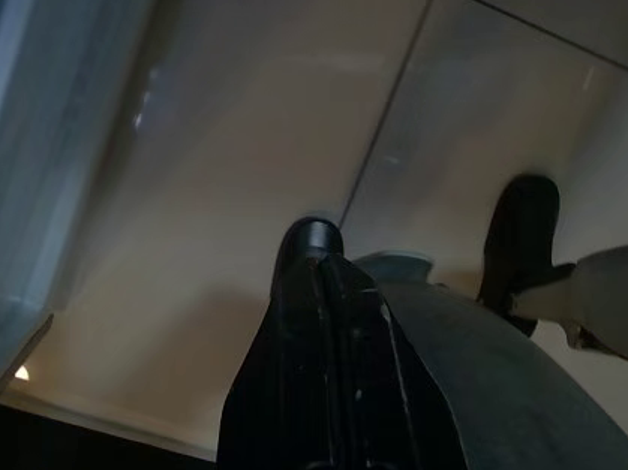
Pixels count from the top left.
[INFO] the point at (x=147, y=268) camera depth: 63.0 cm.
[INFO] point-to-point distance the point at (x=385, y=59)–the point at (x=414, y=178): 12.6 cm.
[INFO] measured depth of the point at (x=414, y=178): 64.1 cm.
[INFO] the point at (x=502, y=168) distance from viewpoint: 65.0 cm.
